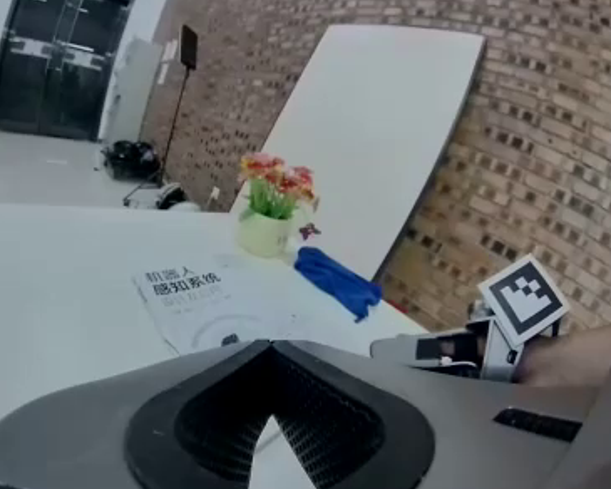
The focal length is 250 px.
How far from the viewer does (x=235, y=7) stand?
5.828 ft

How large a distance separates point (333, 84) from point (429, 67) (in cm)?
48.0

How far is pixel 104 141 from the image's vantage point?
328.2 cm

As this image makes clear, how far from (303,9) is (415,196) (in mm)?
1590

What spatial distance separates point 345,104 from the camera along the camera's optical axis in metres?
1.132

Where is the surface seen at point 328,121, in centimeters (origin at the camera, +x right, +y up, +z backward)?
(12.8, 60.5, -117.2)

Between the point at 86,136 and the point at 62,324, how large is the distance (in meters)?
5.086

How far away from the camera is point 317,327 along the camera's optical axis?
36.4 cm

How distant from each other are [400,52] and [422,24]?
255mm

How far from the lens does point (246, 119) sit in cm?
177.7

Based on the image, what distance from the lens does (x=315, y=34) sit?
1.348 meters

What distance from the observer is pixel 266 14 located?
156.3 cm

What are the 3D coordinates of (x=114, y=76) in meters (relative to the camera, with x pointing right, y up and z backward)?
(-3.224, 2.876, -3.025)

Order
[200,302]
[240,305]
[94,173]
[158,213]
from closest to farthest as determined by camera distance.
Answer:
[200,302]
[240,305]
[158,213]
[94,173]

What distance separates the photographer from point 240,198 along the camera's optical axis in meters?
1.407

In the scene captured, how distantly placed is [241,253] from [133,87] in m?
4.037

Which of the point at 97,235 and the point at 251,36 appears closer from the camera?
the point at 97,235

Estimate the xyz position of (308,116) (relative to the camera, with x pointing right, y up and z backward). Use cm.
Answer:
(3.1, 67.2, -123.7)

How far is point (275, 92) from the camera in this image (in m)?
1.594

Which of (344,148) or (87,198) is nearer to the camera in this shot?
(344,148)

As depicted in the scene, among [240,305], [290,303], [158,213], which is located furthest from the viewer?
[158,213]

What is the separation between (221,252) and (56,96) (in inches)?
195.38

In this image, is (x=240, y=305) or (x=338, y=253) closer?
(x=240, y=305)
